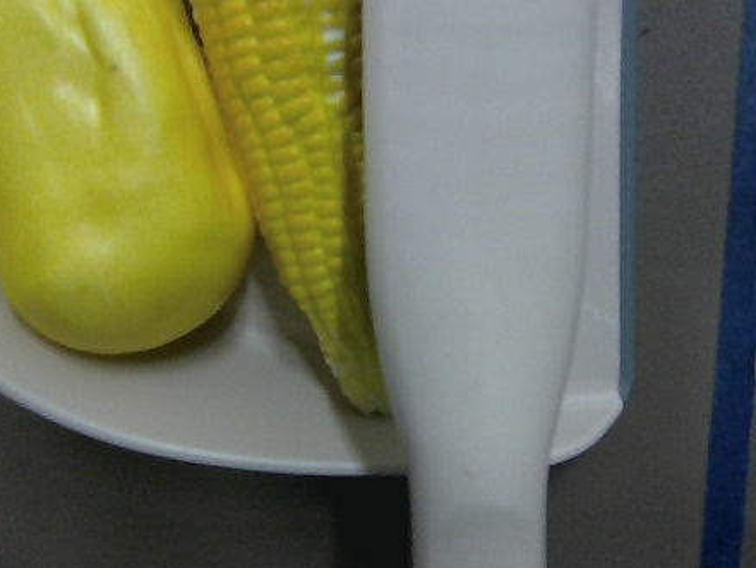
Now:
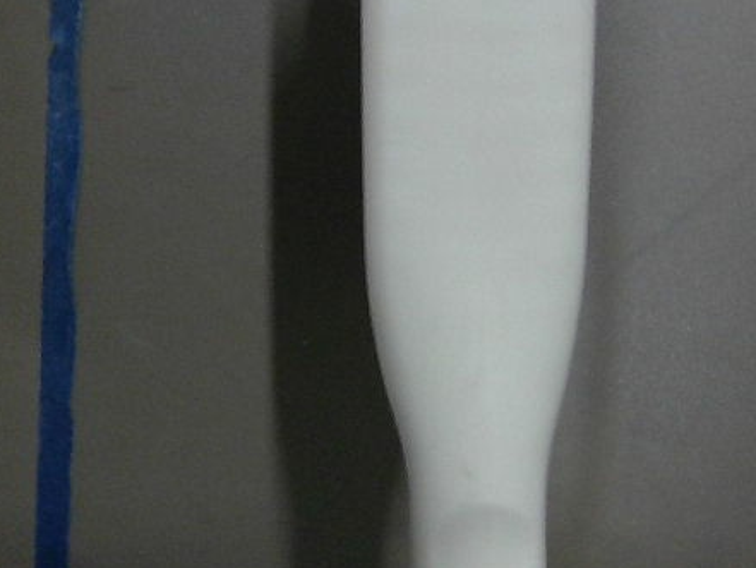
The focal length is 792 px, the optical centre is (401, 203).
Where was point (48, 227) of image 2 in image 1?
[737, 169]
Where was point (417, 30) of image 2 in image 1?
moved
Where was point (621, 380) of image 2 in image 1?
out of view
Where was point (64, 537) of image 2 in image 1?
[738, 505]
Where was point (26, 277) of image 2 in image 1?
[709, 223]
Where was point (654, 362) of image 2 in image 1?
out of view
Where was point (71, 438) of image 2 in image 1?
[751, 398]
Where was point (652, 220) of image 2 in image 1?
out of view
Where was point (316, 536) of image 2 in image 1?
out of view
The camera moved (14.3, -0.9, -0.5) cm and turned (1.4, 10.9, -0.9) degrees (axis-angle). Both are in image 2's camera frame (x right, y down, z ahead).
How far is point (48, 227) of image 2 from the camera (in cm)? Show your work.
Same point in image 1: (737, 169)
Lens distortion: small
Without the rotation = (737, 169) rotated by (-1.4, -10.9, 0.9) degrees = (571, 194)
Disparity in x = 571 - 48 = 523 px
Pixels from centre = 571 - 401 = 170 px
Depth = (focal length × move right - pixels from centre × move ahead) / disparity = (792 × 14.3 - 170 × (-0.5)) / 523 = (11325.6 - (-85)) / 523 = 11410.6 / 523 = 21.8 cm
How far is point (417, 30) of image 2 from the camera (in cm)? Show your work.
Same point in image 1: it moved, so can't triangulate
Depth ≈ 12.6 cm
